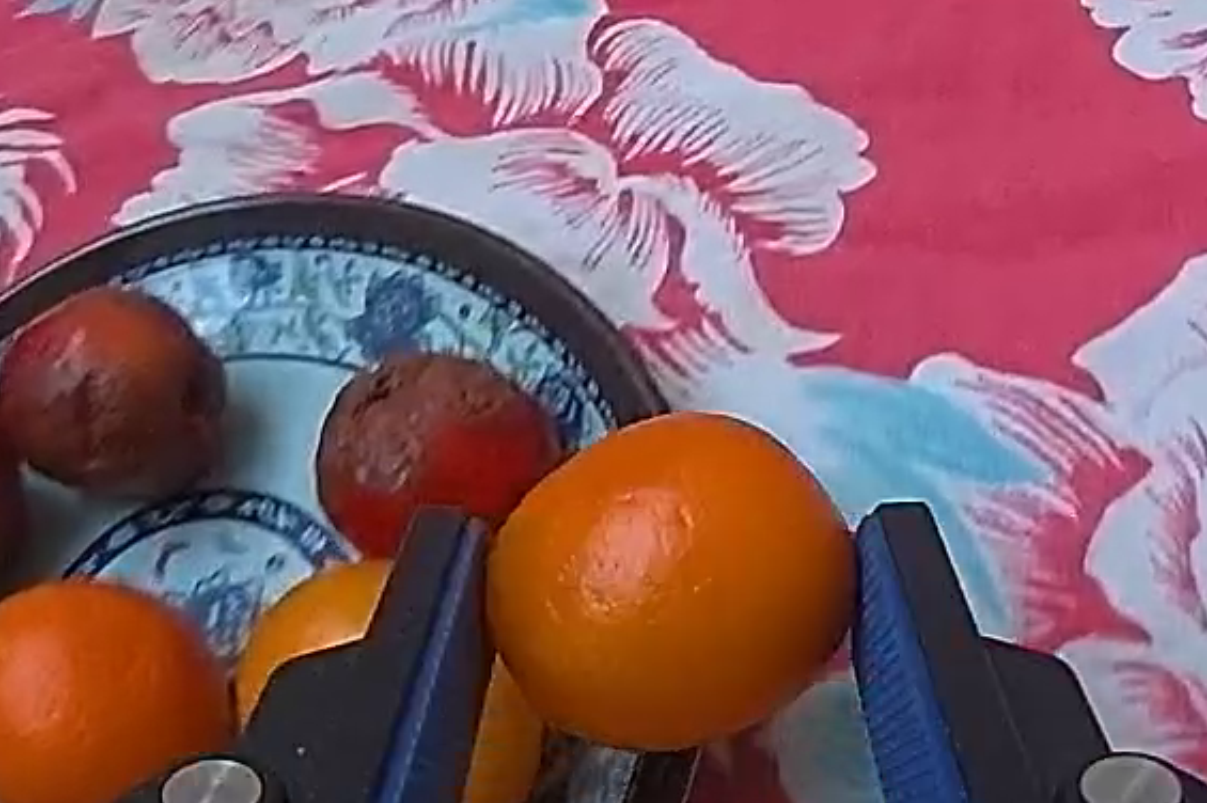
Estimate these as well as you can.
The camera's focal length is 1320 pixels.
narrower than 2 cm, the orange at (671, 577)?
No.
